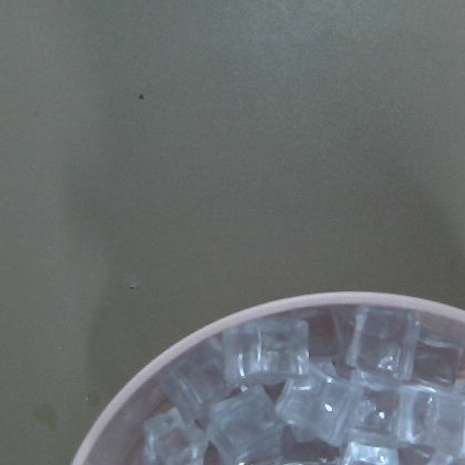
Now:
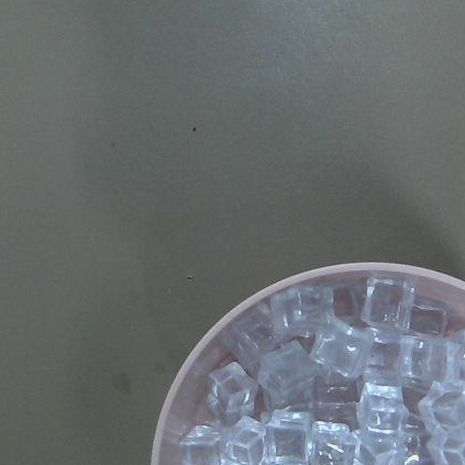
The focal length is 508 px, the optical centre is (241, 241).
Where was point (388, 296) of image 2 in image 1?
[385, 329]
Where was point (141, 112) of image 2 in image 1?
[73, 73]
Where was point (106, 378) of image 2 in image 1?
[26, 410]
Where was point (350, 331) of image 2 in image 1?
[330, 380]
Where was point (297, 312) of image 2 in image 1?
[256, 357]
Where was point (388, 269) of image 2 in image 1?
[385, 303]
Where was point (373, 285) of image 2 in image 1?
[364, 313]
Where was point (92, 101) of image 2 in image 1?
[11, 57]
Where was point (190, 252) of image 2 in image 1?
[134, 254]
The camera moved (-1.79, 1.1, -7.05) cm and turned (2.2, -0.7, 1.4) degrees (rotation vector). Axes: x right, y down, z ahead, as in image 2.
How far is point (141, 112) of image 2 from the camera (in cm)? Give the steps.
Match in image 1: (73, 73)
Lens distortion: small
Corrected for the turn = (73, 73) rotated by (-2.2, 0.7, -1.4) degrees = (78, 99)
Disparity in x = 78 − 141 = -63 px
Pixels from centre = 78 − 241 = -163 px
Depth = (focal length × move right − pixels from centre × move ahead) ÷ disparity = (508 × (-1.79) − (-163) × (-7.05)) ÷ (-63) = (-909.32 − 1149.15) ÷ (-63) = -2058.47 ÷ (-63) = 32.7 cm
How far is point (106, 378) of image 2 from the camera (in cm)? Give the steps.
Match in image 1: (26, 410)
Lens distortion: small
Corrected for the turn = (26, 410) rotated by (-2.2, 0.7, -1.4) degrees = (35, 436)
Disparity in x = 35 − 106 = -71 px
Pixels from centre = 35 − 241 = -206 px
Depth = (focal length × move right − pixels from centre × move ahead) ÷ disparity = (508 × (-1.79) − (-206) × (-7.05)) ÷ (-71) = (-909.32 − 1452.3) ÷ (-71) = -2361.62 ÷ (-71) = 33.3 cm
